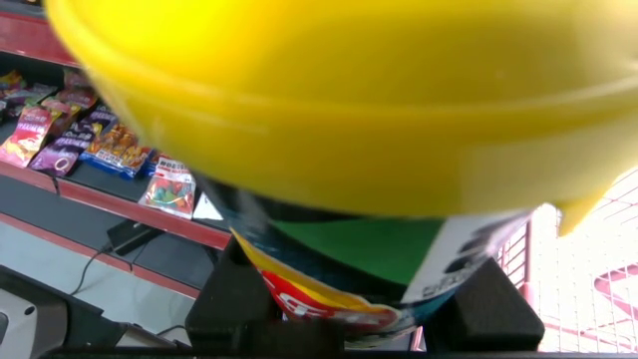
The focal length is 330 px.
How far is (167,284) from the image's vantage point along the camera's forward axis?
41.20 inches

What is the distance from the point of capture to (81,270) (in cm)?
113.5

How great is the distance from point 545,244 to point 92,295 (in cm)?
132.7

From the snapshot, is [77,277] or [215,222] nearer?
[215,222]

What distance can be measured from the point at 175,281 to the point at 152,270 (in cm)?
9.1

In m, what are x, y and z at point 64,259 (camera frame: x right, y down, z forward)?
(-0.888, 0.284, 1.156)

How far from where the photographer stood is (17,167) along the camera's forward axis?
775 mm

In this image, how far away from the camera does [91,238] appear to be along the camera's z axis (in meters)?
1.086

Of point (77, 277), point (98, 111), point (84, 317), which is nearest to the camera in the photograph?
point (84, 317)

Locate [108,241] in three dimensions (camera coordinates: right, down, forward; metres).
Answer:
(-0.683, 0.205, 1.076)

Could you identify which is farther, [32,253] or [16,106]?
[32,253]

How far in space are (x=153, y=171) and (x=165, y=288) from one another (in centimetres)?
56.6

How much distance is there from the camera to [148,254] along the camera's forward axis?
1061 millimetres

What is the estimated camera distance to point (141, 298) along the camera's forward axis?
110.5 cm

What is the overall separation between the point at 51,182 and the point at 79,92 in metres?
0.292

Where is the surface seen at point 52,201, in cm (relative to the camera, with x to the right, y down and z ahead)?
(-93.6, 8.0, 116.3)

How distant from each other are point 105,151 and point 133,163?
8.5 cm

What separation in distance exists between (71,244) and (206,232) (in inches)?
29.55

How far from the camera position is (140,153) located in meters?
0.733

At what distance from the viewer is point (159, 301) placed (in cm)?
109.2

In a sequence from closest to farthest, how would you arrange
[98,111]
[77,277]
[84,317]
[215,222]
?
[84,317] < [215,222] < [98,111] < [77,277]

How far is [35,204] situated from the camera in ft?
3.801

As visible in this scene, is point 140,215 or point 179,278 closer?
point 140,215
